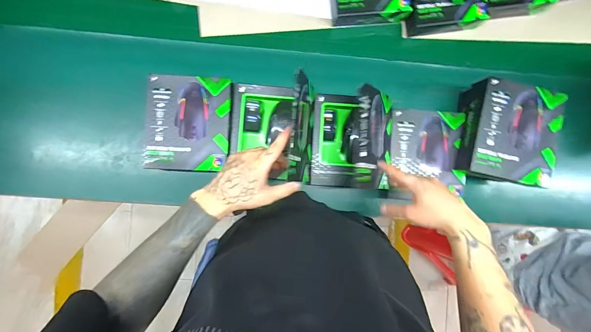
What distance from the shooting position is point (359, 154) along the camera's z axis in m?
0.487

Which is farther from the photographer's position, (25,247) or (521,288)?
(25,247)

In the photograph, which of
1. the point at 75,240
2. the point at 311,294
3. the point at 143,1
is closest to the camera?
the point at 311,294

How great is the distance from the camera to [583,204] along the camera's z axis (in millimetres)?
642

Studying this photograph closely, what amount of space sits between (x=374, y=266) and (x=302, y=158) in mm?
237

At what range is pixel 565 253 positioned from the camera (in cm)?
74.5

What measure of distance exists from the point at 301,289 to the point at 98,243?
4.208ft

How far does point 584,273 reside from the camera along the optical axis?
686mm

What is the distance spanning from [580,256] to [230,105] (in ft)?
2.951

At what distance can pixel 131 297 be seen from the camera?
1.110ft

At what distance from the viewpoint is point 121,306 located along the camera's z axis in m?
0.330

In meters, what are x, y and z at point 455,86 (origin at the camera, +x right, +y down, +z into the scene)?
(0.343, -0.170, 0.630)

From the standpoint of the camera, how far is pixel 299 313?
250mm

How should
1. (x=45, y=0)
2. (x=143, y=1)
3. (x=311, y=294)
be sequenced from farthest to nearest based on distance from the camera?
(x=143, y=1) > (x=45, y=0) > (x=311, y=294)

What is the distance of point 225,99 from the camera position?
1.867 feet

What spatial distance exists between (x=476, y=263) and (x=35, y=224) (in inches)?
63.74

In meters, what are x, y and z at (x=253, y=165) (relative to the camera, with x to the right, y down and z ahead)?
(-0.059, -0.001, 0.414)

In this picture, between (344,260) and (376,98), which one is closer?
(344,260)

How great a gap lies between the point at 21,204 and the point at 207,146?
1.212 metres

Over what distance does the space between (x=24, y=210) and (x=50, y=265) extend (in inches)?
10.45

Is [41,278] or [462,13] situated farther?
[41,278]

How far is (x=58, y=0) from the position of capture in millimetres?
683

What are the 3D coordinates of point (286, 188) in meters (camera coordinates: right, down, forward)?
(-0.014, 0.034, 0.438)
